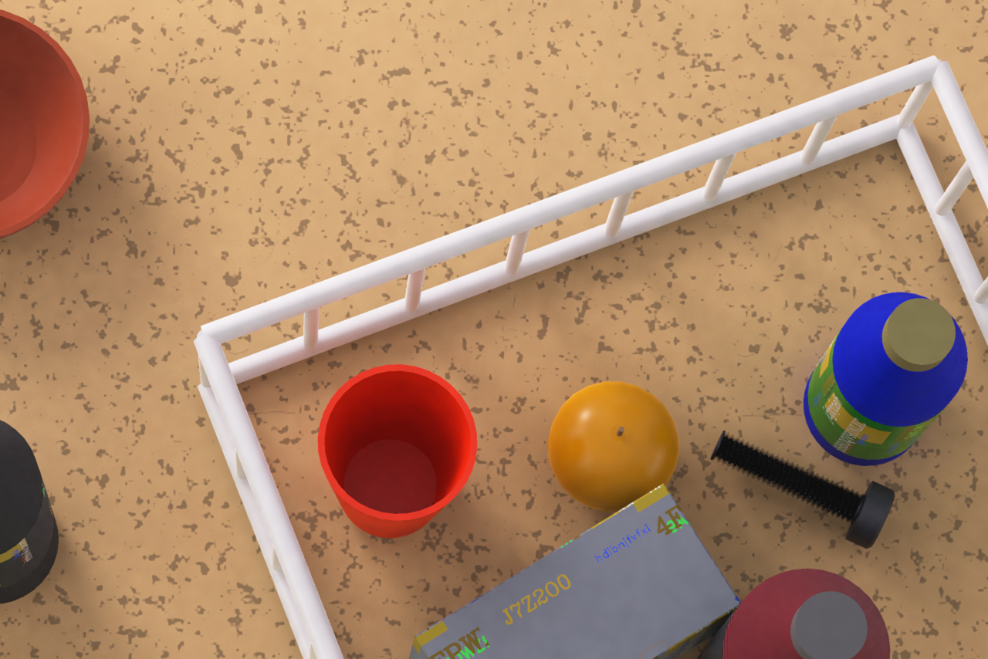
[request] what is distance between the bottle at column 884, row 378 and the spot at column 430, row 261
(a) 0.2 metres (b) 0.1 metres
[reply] a
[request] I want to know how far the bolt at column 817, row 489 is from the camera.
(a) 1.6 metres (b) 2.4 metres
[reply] a
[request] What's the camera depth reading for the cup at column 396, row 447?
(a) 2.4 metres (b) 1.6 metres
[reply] b
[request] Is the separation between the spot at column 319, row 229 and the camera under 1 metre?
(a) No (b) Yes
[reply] a
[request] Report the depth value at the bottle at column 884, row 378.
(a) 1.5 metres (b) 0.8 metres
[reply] a
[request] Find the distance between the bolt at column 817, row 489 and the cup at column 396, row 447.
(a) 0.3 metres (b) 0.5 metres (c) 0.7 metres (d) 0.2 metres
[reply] d
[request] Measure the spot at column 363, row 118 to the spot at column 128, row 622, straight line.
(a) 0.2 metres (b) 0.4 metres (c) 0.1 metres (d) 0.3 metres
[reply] d
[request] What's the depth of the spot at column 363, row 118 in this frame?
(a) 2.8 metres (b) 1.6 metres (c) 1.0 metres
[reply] b
